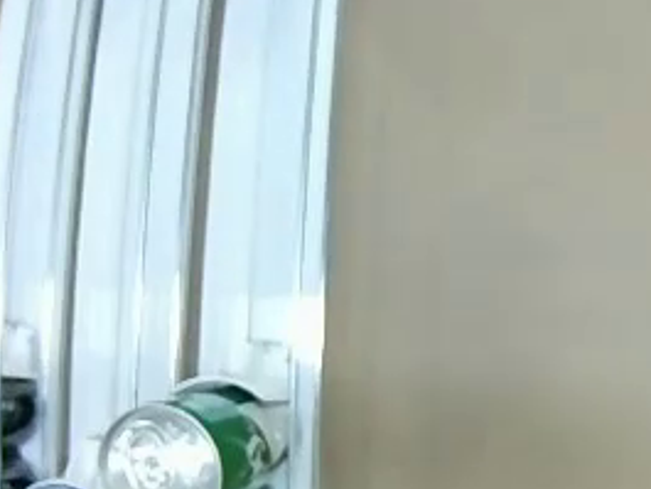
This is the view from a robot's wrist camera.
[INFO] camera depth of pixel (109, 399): 48 cm
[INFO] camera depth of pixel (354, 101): 47 cm
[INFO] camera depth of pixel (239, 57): 48 cm
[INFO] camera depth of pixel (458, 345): 45 cm
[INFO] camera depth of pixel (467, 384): 44 cm
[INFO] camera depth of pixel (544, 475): 43 cm
